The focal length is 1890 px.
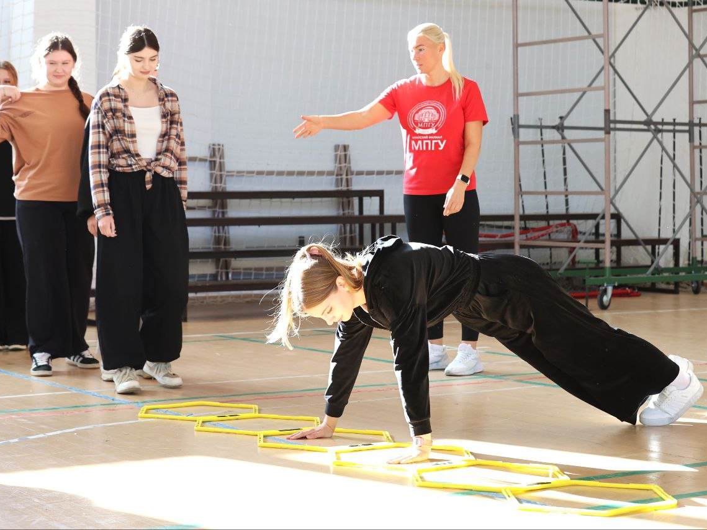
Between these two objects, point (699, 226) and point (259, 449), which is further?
point (699, 226)

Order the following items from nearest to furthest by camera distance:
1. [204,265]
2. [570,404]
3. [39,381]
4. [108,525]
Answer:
1. [108,525]
2. [570,404]
3. [39,381]
4. [204,265]

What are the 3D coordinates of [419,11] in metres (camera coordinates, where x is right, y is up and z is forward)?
(0.62, 2.35, 17.55)

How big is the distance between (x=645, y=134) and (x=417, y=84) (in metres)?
11.5

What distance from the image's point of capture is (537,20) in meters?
18.7

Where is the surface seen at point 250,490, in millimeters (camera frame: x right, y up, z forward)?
(-246, -539, 4515)

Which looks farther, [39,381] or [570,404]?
[39,381]

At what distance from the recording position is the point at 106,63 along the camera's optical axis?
45.3ft

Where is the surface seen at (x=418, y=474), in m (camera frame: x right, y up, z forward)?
(0.16, -0.52, 4.68)

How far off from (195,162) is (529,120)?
4567 mm

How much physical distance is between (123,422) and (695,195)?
9671 millimetres

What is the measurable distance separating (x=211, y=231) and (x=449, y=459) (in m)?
10.6

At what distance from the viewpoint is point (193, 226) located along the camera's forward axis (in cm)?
1527

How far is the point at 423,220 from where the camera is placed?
7.97m

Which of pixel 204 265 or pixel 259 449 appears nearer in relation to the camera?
pixel 259 449

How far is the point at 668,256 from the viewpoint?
1847 centimetres

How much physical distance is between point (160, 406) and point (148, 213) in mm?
1026

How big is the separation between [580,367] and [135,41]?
94.9 inches

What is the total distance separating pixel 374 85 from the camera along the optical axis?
17.2 m

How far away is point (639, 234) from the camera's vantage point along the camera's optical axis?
61.9ft

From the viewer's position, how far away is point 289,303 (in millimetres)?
4878

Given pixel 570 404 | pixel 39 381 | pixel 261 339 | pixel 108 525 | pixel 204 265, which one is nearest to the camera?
pixel 108 525

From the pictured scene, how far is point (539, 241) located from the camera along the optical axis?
14278mm
